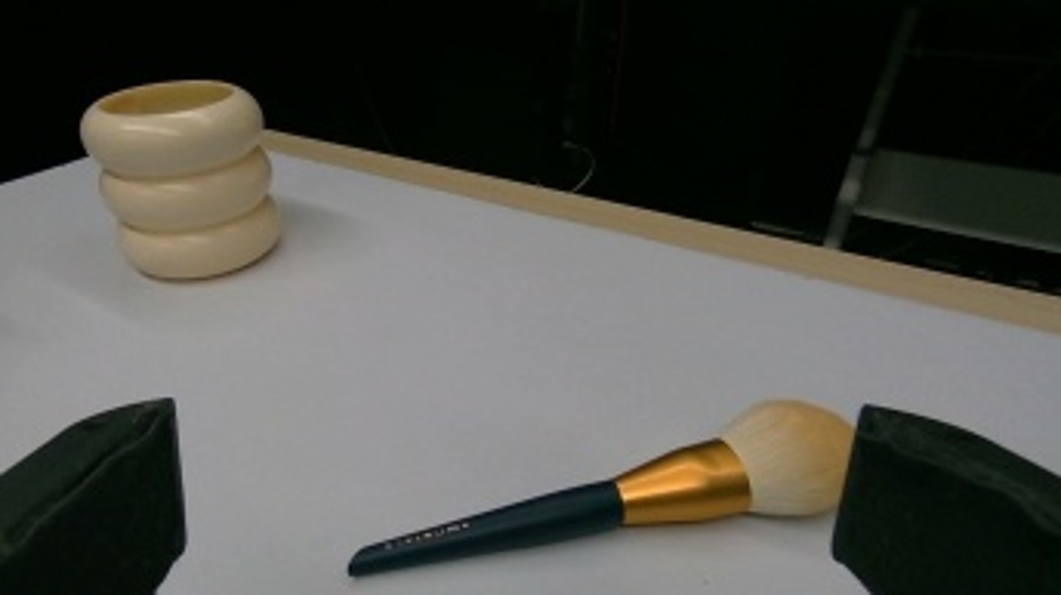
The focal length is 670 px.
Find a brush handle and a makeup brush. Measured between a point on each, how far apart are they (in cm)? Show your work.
Brush handle: at (565, 516), depth ≈ 23.4 cm
Makeup brush: at (766, 470), depth ≈ 23.3 cm
Gap across the image ≈ 7.2 cm
Depth gap = 23.4 − 23.3 = 0.1 cm
Distance = √(gap across the image² + depth gap²) = √(7.2² + 0.1²) = 7.2 cm
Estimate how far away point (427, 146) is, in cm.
157.0
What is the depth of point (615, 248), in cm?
43.0
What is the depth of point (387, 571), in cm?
23.3
